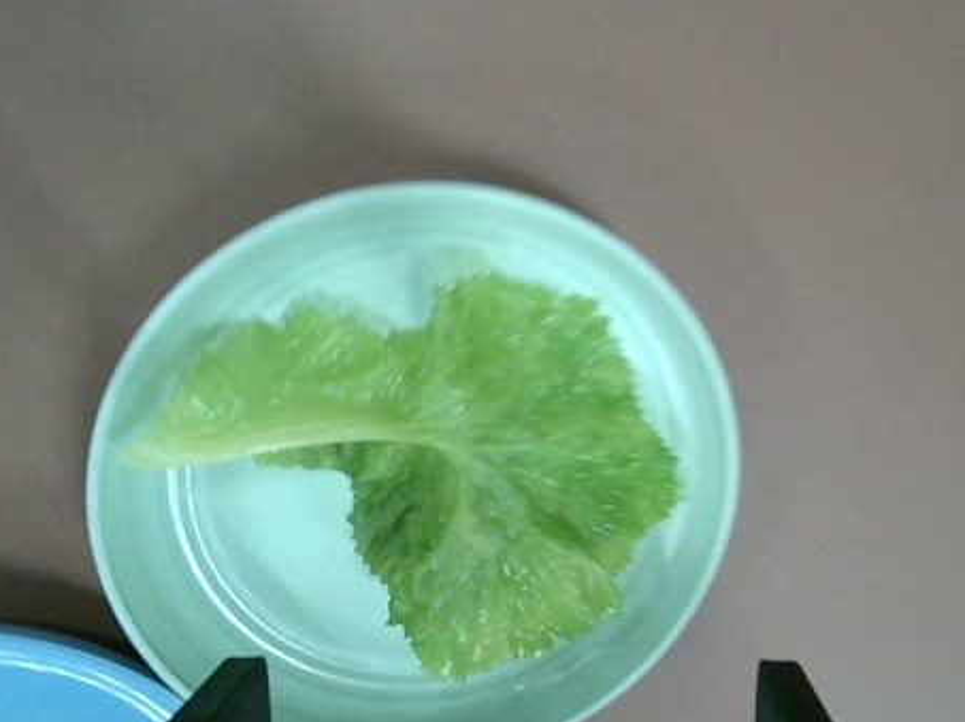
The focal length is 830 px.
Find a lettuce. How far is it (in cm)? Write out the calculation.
Pixel: (495, 444)
Edge pixels: (280, 321), (623, 567)
Apparent span = √((623 − 280)² + (567 − 321)²) = 422 px
Physical span ≈ 14.2 cm
Distance from the camera = focal length × physical span ÷ apparent span = 830 × 14.2 ÷ 422 = 27.9 cm
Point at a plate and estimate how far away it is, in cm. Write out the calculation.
Pixel: (224, 561)
Edge pixels: (88, 476), (738, 476)
Apparent span = 738 − 88 = 650 px
Physical span ≈ 19.6 cm
Distance from the camera = focal length × physical span ÷ apparent span = 830 × 19.6 ÷ 650 = 25.0 cm
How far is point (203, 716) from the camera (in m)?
0.127
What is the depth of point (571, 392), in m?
0.271
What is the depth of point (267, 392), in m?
0.239
